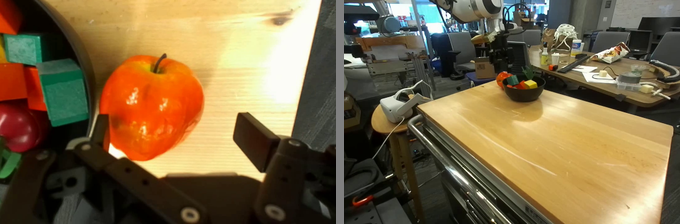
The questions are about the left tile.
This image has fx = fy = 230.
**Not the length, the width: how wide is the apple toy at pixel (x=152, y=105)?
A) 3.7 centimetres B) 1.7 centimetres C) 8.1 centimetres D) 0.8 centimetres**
C)

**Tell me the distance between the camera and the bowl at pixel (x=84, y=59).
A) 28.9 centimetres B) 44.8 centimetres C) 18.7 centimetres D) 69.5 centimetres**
C)

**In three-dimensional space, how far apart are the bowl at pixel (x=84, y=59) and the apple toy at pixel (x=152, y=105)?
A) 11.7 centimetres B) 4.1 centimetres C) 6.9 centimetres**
C)

